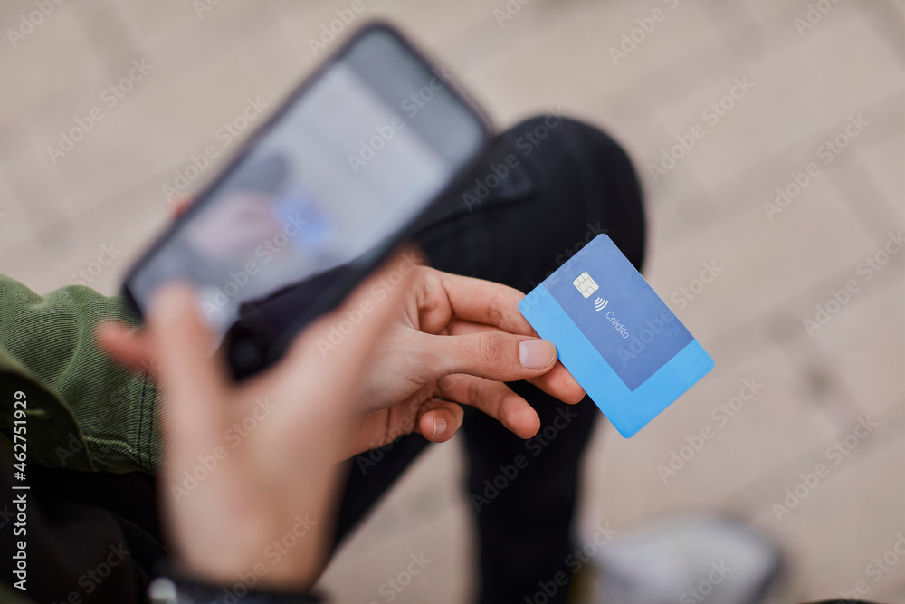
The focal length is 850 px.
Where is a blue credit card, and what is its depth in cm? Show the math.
Pixel: (616, 336)
Edge pixels: (560, 267), (671, 401)
Span in pixels = √((671 - 560)² + (401 - 267)²) = 174 px
Physical span ≈ 8.5 cm
Depth = focal length · physical span / span in pixels = 850 · 8.5 / 174 = 41.5 cm
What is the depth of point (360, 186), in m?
0.509
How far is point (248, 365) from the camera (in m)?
0.476
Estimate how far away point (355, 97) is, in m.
0.503
